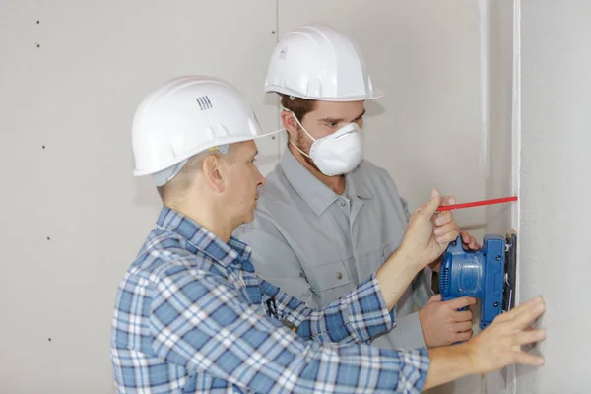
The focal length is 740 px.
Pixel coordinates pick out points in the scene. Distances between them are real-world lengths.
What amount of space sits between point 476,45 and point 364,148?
1.68 feet

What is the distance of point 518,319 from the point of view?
1.34m

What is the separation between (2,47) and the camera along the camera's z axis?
9.18ft

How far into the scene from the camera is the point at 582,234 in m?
1.18

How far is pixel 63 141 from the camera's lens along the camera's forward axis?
2.77m

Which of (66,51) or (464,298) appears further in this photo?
(66,51)

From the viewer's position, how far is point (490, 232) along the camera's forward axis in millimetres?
2346

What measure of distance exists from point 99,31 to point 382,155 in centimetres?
112

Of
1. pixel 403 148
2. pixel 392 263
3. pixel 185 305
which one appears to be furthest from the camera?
pixel 403 148

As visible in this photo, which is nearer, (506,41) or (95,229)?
(506,41)

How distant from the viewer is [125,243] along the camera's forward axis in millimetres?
2783

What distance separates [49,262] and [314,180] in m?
1.29

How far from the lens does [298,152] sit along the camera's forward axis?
2090 mm

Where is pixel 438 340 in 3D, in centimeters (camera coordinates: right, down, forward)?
(38, 38, 193)

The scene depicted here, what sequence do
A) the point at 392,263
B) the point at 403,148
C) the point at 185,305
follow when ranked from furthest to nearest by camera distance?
the point at 403,148
the point at 392,263
the point at 185,305

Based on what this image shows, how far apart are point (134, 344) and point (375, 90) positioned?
1105 millimetres

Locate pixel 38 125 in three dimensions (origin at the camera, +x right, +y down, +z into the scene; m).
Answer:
(-0.97, -0.27, 2.80)

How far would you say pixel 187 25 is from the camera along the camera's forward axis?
8.70ft

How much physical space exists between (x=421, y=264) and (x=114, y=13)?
156 cm

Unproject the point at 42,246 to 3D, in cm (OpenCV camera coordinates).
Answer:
(-97, 19, 284)

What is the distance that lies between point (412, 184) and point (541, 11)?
1264 mm

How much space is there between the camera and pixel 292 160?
209 cm
